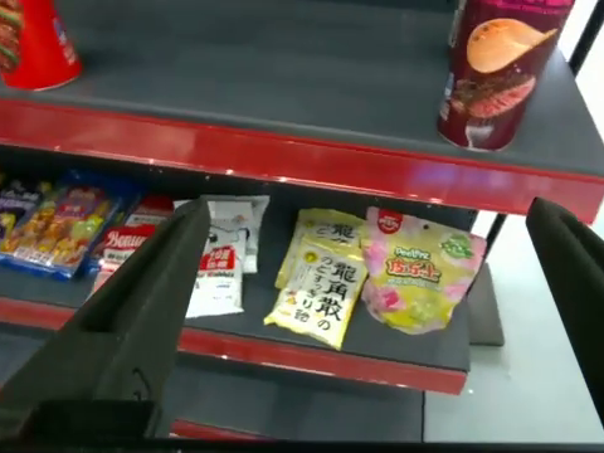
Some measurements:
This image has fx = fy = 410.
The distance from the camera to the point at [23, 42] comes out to fourteen inches.
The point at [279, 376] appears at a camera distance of forty-one inches.
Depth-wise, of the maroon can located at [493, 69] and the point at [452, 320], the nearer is the maroon can located at [493, 69].
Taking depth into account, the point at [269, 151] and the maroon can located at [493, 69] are seven inches apart.
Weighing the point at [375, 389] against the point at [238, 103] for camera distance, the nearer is the point at [238, 103].
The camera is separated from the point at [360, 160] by thirteen inches.
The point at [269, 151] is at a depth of fourteen inches.
